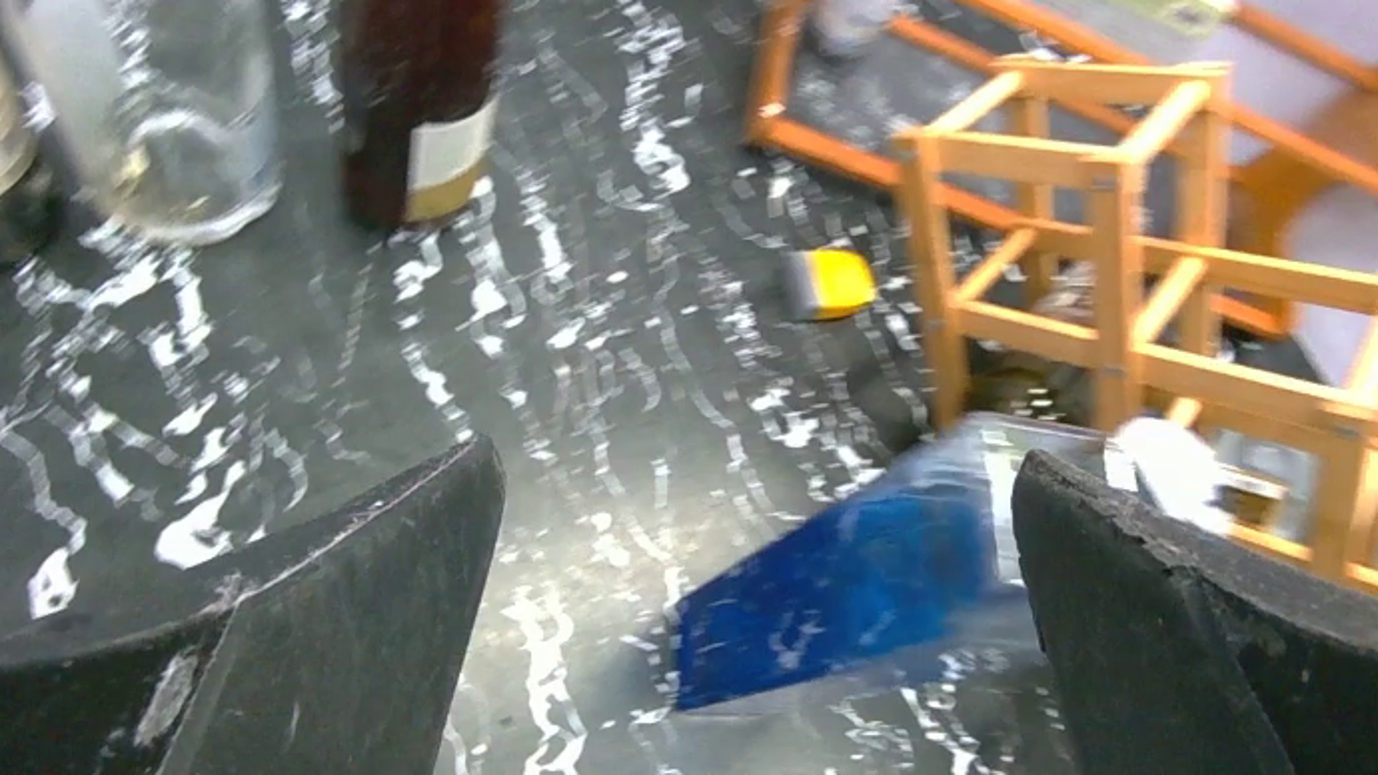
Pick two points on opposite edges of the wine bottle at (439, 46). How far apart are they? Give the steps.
Physical span ~ 6.8 cm
Endpoints: (340, 46), (498, 46)
Apparent span = 498 - 340 = 158 px
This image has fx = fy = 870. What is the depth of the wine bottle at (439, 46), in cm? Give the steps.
Distance from the camera = focal length * physical span / apparent span = 870 * 6.8 / 158 = 37.4 cm
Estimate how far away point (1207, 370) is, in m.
0.411
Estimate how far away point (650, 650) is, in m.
0.446
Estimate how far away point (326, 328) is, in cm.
45.2
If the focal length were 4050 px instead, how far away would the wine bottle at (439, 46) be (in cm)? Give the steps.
Distance from the camera = focal length * physical span / apparent span = 4050 * 6.8 / 158 = 174.3 cm
